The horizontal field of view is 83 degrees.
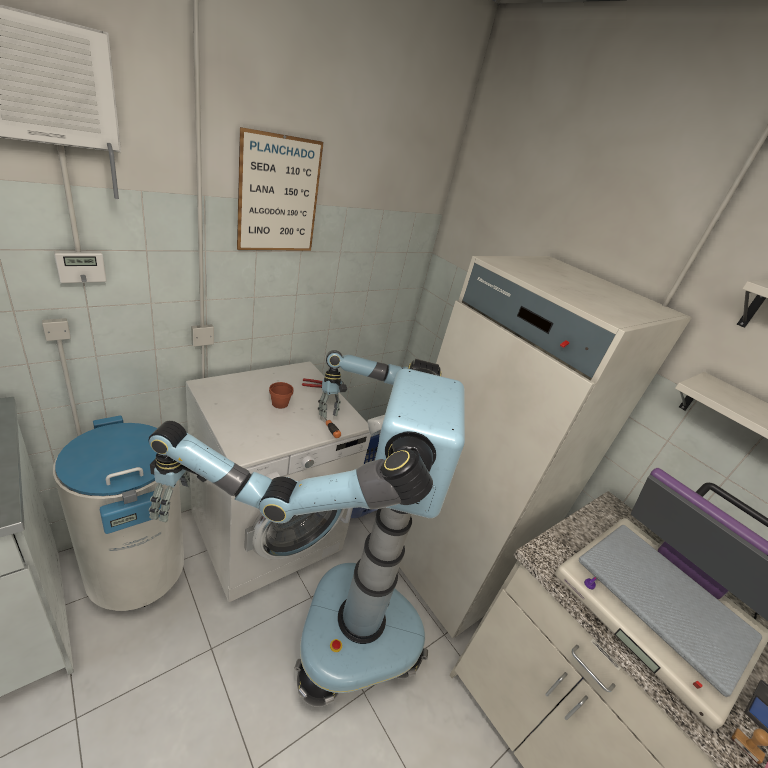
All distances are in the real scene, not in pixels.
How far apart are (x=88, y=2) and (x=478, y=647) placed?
237.3 cm

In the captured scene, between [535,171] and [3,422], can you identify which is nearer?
[3,422]

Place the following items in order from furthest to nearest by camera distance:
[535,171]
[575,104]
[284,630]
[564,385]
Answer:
[284,630]
[535,171]
[575,104]
[564,385]

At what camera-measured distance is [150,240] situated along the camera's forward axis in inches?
59.28

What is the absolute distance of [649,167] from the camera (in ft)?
4.751

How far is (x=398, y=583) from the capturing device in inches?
86.37

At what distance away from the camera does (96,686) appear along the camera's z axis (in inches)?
62.67

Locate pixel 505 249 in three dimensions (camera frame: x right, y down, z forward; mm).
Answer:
(551, -610, 1952)

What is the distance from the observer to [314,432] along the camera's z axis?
1732 millimetres

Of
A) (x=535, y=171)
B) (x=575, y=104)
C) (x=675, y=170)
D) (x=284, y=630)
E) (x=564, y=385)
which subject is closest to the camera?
(x=564, y=385)

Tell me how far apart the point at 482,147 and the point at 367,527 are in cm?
202.6

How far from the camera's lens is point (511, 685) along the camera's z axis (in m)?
1.551

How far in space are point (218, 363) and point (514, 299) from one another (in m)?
1.291

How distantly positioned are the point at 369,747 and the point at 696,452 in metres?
1.596

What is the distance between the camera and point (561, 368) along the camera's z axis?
128.8 centimetres

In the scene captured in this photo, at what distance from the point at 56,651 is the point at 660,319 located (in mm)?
2270

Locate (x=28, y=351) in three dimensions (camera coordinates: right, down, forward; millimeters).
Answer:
(-1216, -111, 1473)

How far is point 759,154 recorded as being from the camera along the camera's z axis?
4.027ft

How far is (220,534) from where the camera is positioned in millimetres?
1815

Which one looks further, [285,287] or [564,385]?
[285,287]

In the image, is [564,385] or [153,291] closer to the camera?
[564,385]

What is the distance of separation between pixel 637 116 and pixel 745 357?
869 mm

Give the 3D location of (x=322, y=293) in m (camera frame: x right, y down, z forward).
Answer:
(-0.293, -0.431, 2.048)
